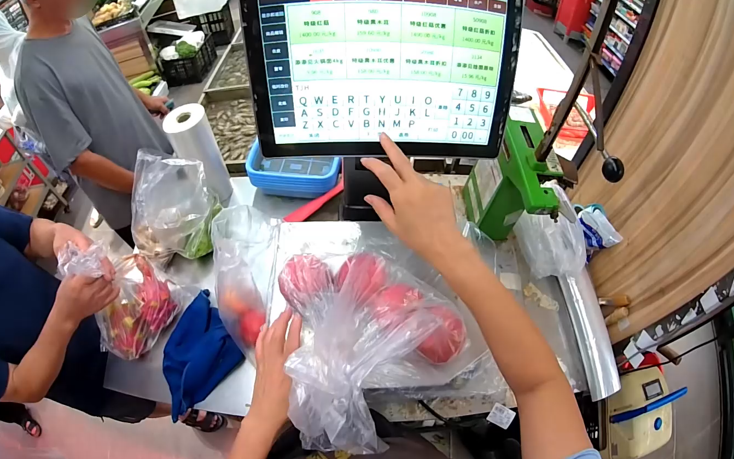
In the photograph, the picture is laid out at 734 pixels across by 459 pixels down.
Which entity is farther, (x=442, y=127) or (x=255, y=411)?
(x=442, y=127)

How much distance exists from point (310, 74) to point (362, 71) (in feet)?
0.213

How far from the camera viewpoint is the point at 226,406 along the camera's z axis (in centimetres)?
55.3

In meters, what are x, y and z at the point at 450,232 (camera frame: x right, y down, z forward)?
(0.095, 0.003, 0.374)

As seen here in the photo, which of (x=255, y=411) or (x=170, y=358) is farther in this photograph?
(x=170, y=358)

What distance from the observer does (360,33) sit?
35.0cm

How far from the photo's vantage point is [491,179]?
2.086 ft

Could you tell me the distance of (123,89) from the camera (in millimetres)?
728

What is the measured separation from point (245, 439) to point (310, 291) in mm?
218

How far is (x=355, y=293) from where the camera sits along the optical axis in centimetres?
41.6

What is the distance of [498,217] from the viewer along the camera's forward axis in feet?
2.239

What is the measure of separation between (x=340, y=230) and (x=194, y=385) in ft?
1.345

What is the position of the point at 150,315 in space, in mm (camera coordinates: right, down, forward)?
(-427, 175, 555)

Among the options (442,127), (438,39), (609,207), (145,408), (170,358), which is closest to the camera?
(438,39)

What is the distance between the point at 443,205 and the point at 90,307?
563mm

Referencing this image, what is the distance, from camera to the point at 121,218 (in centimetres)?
83.5

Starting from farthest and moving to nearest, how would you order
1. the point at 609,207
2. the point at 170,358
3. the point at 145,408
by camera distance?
the point at 145,408, the point at 609,207, the point at 170,358

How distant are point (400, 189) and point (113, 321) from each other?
60.3 centimetres

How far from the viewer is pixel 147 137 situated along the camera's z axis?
0.863 metres

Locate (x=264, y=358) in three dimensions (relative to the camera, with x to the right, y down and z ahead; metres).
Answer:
(-0.132, 0.171, 0.405)

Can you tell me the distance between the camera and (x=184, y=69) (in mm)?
2248

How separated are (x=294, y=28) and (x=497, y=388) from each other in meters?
0.579

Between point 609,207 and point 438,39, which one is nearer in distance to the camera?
point 438,39
